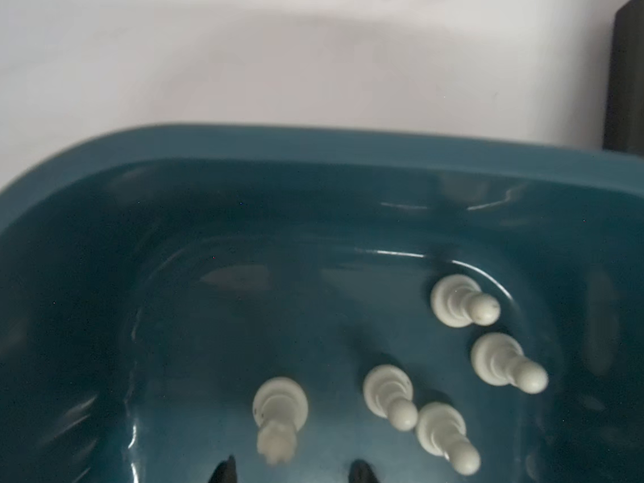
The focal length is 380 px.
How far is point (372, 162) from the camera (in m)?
0.06
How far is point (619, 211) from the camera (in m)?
0.07
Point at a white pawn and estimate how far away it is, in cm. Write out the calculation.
Pixel: (498, 360)
Endpoints: (479, 338), (531, 393)
Apparent span = √((531 - 479)² + (393 - 338)²) = 76 px
Real span ≈ 2.2 cm
Distance = focal length · real span / apparent span = 380 · 2.2 / 76 = 11.0 cm
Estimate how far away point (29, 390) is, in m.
0.09
